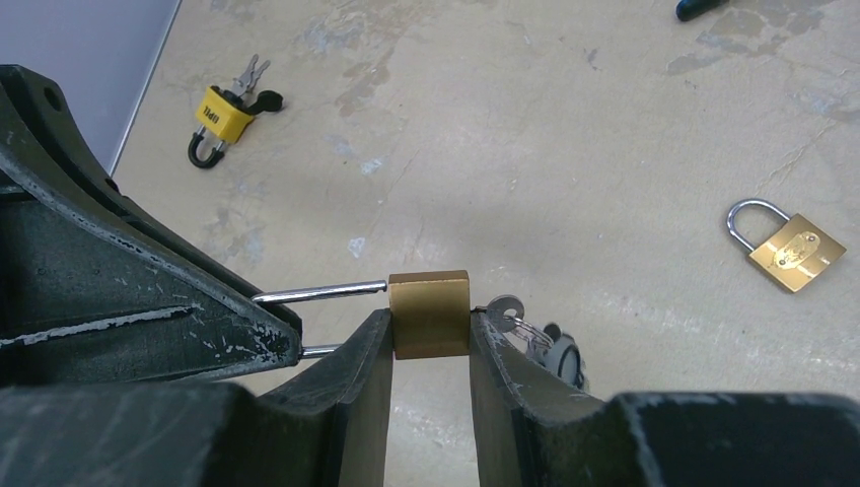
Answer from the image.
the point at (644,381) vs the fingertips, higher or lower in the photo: lower
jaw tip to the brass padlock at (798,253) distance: 23.4 centimeters
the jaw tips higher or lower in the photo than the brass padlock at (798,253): lower
